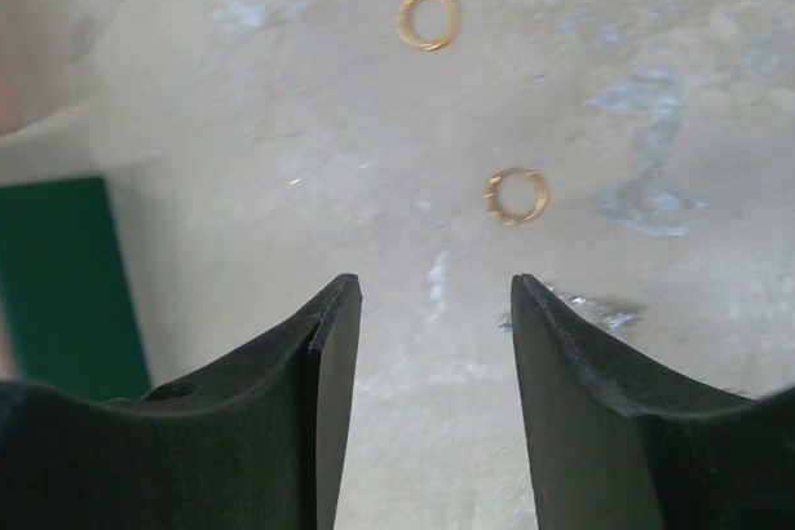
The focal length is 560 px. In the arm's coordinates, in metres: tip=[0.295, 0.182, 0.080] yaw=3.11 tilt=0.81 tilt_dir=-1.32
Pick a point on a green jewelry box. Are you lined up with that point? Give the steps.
Green jewelry box: at (5, 291)
Where the gripper would land if it went straight down: (488, 246)
Offset right in the image ≈ -0.171 m
Offset up in the image ≈ -0.014 m
Image right, in the arm's axes = (cos(yaw), sin(yaw)) = (cos(3.11), sin(3.11)) = (-1.000, 0.032)
Image up, in the arm's axes = (-sin(yaw), cos(yaw)) = (-0.032, -1.000)
Move = offset right * image right + offset up * image up = -0.171 * (-1.000, 0.032) + (-0.014) * (-0.032, -1.000) = (0.171, 0.009) m
Goal = tip + move = (0.295, 0.182) + (0.171, 0.009) = (0.466, 0.191) m
Distance to move = sqrt(0.171^2 + 0.009^2) = 0.171 m
Lined up (within 0.02 m)? 0.171 >= 0.02, so no
